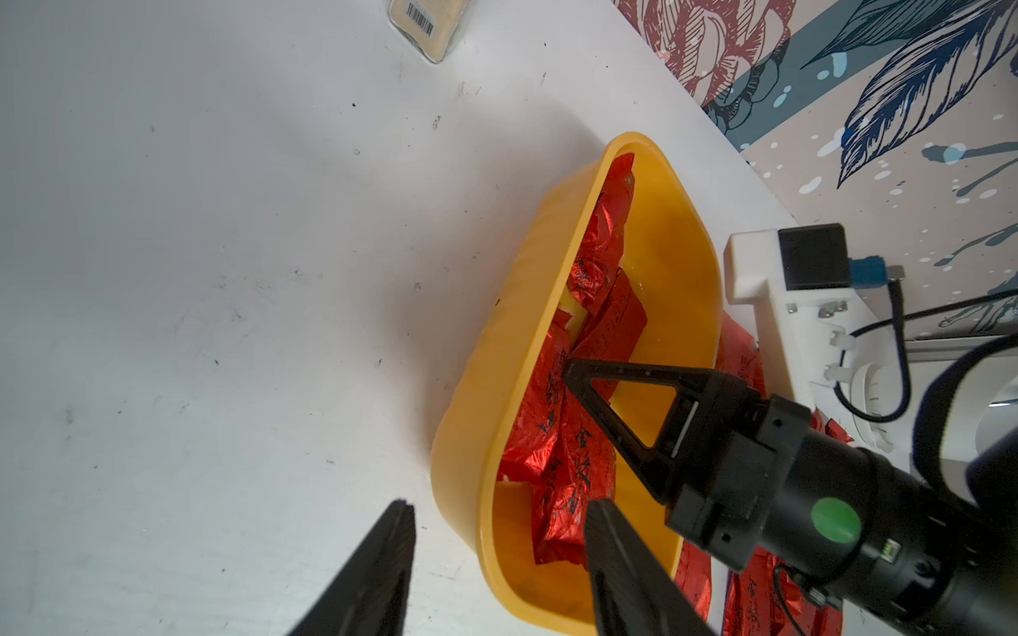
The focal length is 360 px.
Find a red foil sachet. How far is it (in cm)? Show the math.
Pixel: (599, 255)
Endpoints: (582, 305), (633, 163)
Span in the image = sqrt((633 - 582)**2 + (305 - 163)**2) = 151 px
True span ~ 9.0 cm
Depth = focal length * true span / span in the image = 360 * 9.0 / 151 = 21.5 cm
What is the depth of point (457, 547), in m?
0.21
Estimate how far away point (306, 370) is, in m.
0.18
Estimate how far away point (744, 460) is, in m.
0.14
